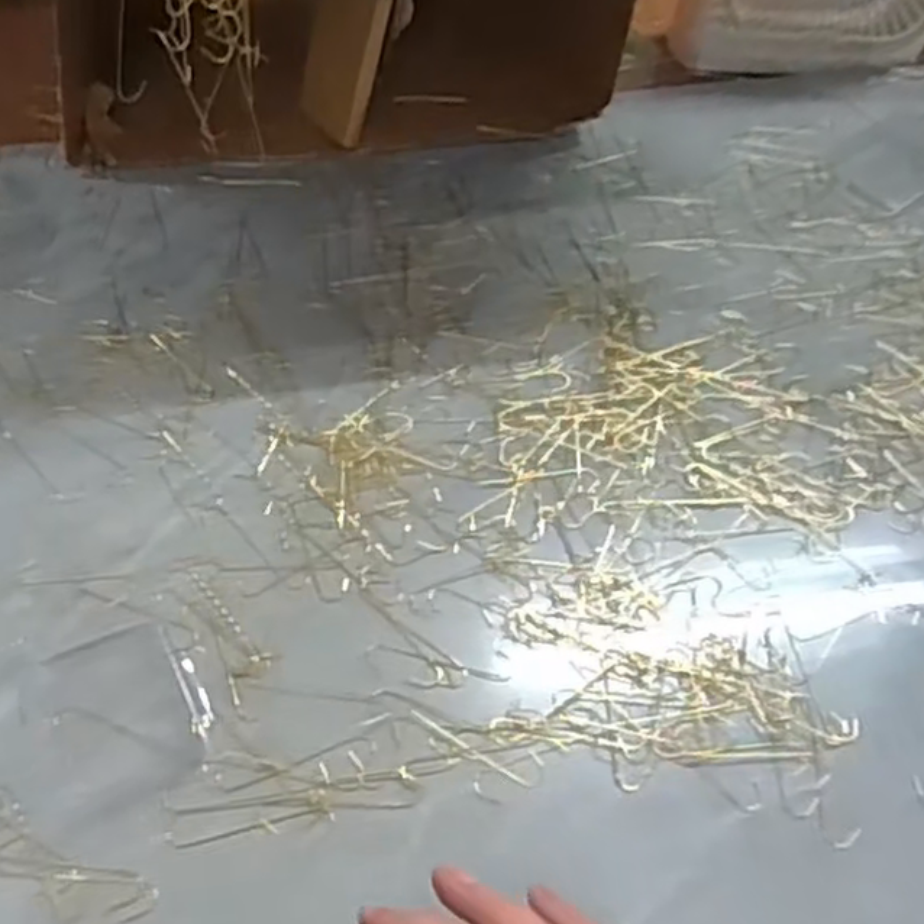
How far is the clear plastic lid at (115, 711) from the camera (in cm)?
39.9
